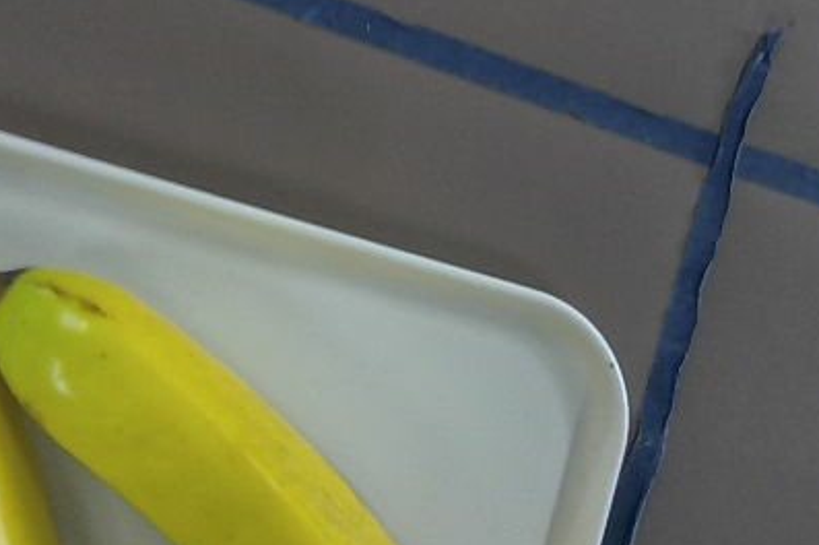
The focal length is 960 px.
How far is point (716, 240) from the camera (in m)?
0.28
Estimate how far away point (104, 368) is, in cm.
20.3
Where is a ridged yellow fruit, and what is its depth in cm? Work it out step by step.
Position in the image: (116, 385)
Endpoints: (157, 526), (273, 408)
Size in pixels = sqrt((273 - 157)^2 + (526 - 408)^2) = 165 px
True size: about 3.6 cm
Distance from the camera = focal length * true size / size in pixels = 960 * 3.6 / 165 = 20.9 cm
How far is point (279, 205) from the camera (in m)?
0.25
